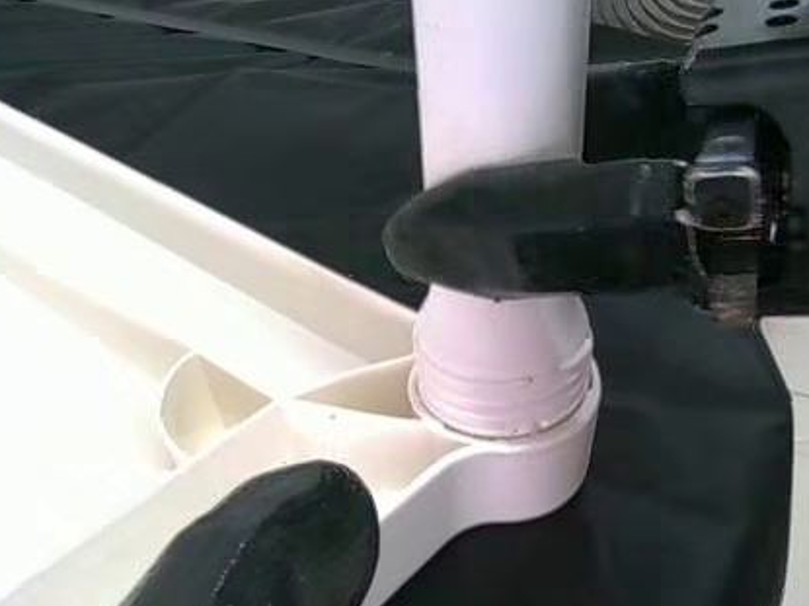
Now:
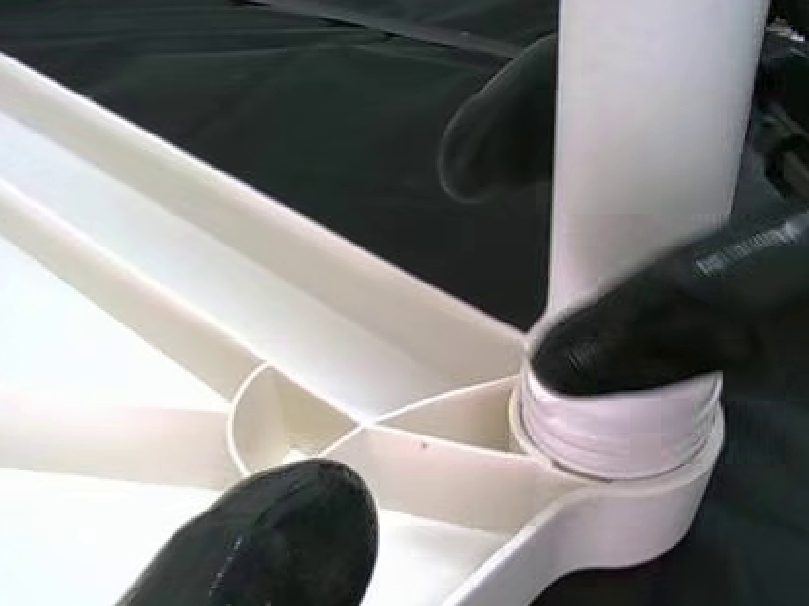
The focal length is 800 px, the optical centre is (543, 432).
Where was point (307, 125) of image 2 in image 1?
[227, 148]
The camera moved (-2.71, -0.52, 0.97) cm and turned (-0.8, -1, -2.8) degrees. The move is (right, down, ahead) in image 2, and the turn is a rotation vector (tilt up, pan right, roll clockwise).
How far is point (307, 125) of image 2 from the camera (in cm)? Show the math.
Same point in image 1: (227, 148)
Lens distortion: small
With the camera's turn undone = (227, 148) rotated by (0.8, 1, 2.8) degrees = (256, 123)
Parallax in x = 256 − 307 = -51 px
Pixels from centre = 256 − 543 = -287 px
Depth = (focal length × move right − pixels from centre × move ahead) ÷ parallax = (800 × (-2.71) − (-287) × 0.97) ÷ (-51) = (-2168 − (-278.39)) ÷ (-51) = -1889.61 ÷ (-51) = 37.1 cm
